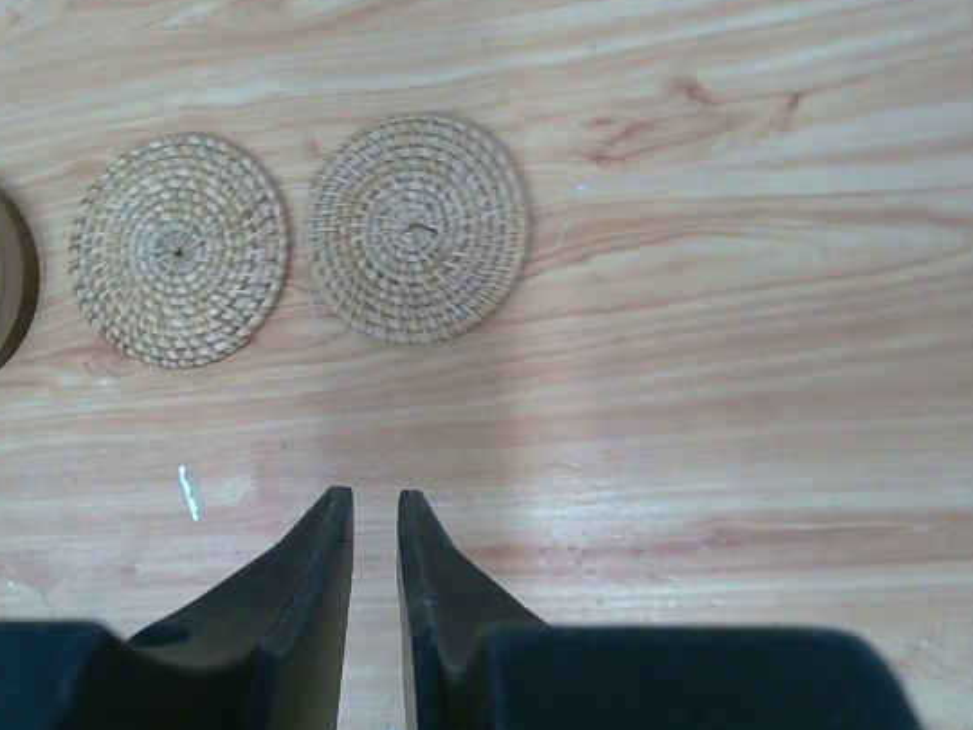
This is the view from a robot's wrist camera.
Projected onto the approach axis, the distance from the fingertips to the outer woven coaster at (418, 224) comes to 0.173 metres.
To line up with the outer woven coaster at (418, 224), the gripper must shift right.
